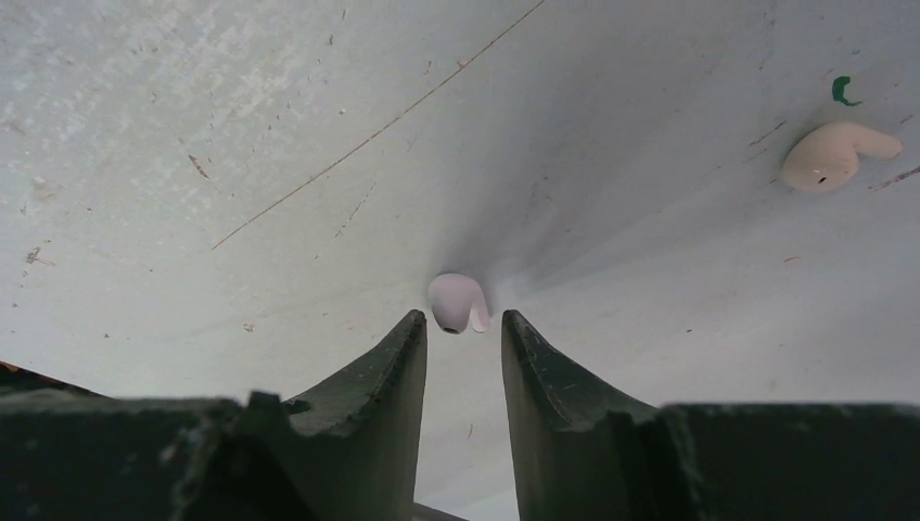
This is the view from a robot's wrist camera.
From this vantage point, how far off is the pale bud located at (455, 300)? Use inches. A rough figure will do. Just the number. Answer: 6
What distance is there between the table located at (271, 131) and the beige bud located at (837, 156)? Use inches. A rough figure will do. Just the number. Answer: 5
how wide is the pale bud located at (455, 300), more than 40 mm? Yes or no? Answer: no
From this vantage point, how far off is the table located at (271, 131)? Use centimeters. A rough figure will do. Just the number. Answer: 11
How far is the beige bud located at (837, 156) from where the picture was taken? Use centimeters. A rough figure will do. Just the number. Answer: 12
